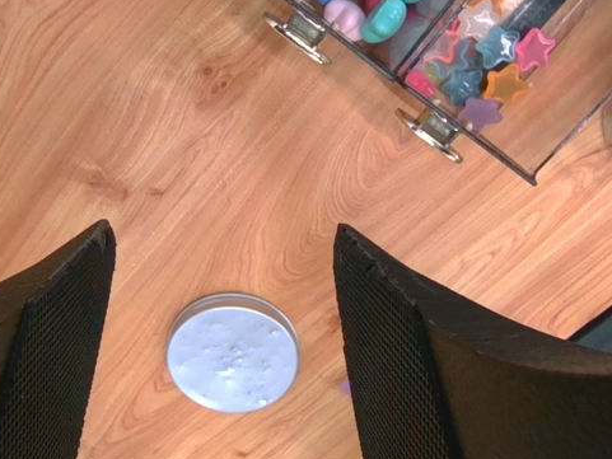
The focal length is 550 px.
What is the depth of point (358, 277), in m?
0.117
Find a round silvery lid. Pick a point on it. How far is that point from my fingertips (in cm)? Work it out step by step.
Where the fingertips would meet: pixel (222, 232), depth ≈ 14.9 cm
Round silvery lid: pixel (233, 352), depth ≈ 34.9 cm
Ahead = object depth − fingertip depth = 34.9 − 14.9 = 20.0 cm
Right of the fingertips ≈ 0.6 cm
Down from the fingertips ≈ 10.2 cm
Distance = √(ahead² + right² + down²) = √(20.0² + 0.6² + 10.2²) = 22.5 cm
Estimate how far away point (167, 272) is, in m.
0.344
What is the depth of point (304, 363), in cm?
36.2
